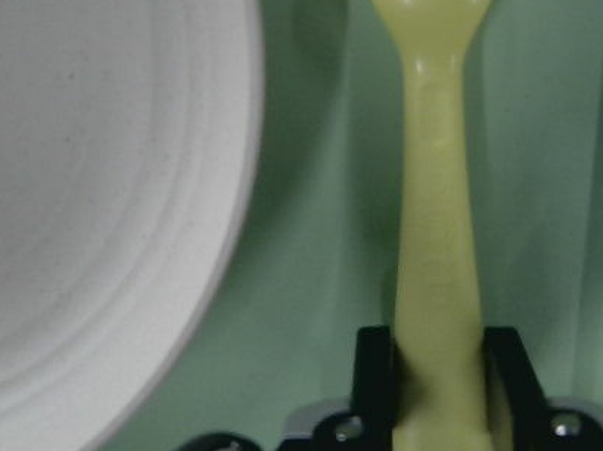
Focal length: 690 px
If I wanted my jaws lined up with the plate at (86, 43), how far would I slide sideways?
left: 7.6 centimetres
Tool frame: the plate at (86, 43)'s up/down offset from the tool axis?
up: 7.6 centimetres
